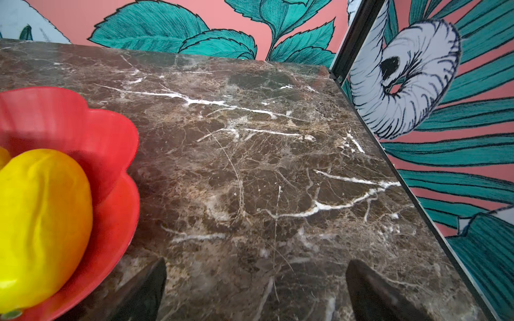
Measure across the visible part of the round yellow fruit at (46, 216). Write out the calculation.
Physical size ≈ 10.4 cm
Edges: (46, 149), (46, 298)
Size in pixels = 298 - 149 = 149 px
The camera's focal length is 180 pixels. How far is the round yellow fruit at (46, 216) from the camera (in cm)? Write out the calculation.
Distance = focal length × physical size / size in pixels = 180 × 10.4 / 149 = 12.6 cm
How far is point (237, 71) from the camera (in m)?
0.347
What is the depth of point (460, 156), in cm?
23.9
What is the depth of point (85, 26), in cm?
31.7
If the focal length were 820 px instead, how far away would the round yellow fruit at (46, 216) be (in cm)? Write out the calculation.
Distance = focal length × physical size / size in pixels = 820 × 10.4 / 149 = 57.2 cm
